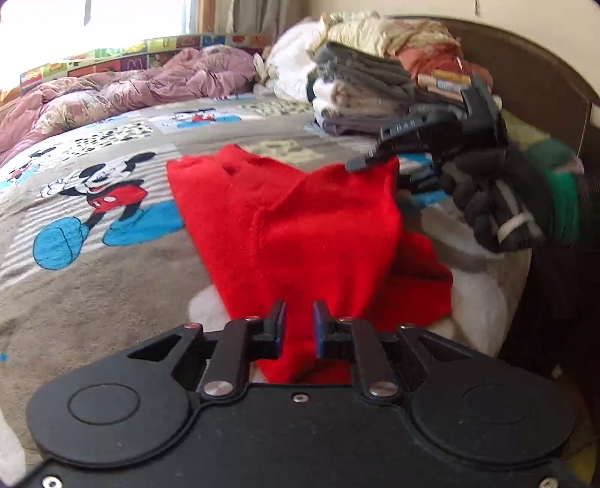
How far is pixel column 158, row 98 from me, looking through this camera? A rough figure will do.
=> approximately 113 centimeters
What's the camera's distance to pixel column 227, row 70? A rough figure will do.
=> approximately 128 centimeters
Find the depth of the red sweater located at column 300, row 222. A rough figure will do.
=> approximately 24 centimeters
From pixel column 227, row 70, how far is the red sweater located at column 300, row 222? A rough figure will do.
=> approximately 145 centimeters
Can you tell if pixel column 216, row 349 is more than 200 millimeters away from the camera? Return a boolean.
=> false
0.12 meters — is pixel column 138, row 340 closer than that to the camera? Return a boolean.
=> false
